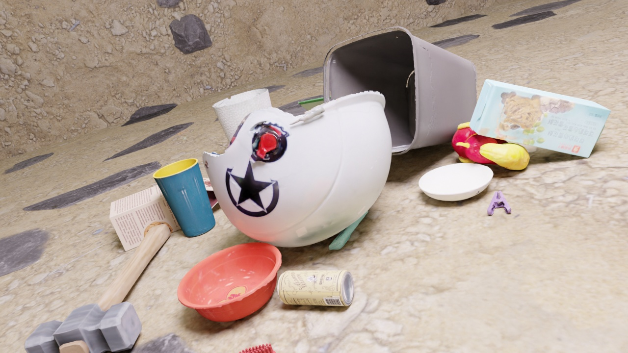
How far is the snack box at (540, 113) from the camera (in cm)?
65.8
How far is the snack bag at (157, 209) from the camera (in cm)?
85.8
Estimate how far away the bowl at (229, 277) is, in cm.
54.7
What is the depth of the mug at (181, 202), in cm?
78.2
